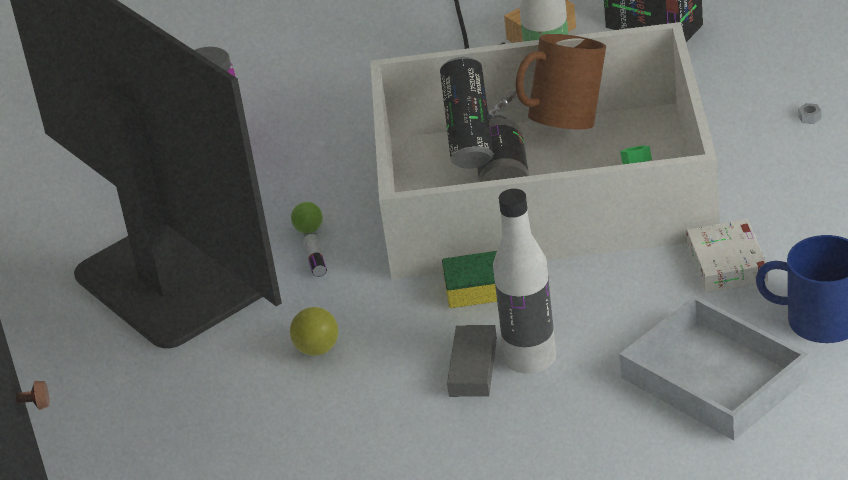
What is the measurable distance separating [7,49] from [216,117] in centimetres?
90.6

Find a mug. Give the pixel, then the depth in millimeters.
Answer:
(563, 82), 2835 millimeters

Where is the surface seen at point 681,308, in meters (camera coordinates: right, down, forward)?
(0.294, 0.078, 2.593)

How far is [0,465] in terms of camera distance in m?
1.973

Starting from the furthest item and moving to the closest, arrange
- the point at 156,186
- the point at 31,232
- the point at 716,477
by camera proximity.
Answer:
the point at 31,232
the point at 156,186
the point at 716,477

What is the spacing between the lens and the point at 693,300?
2601mm

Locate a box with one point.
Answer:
(472,361)

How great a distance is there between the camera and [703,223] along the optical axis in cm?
272.5

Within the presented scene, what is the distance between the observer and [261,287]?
8.442 feet

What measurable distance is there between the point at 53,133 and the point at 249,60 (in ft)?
1.287

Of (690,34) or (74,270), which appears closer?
(74,270)

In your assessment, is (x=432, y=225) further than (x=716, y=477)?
Yes

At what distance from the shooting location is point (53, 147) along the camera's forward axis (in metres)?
3.054

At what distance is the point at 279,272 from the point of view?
2.786 meters

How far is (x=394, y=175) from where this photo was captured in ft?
9.554

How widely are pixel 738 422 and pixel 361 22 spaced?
1005 mm

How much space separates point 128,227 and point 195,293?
0.114 m

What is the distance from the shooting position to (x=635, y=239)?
8.972ft

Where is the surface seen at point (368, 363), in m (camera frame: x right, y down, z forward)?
(-0.064, 0.143, 2.634)
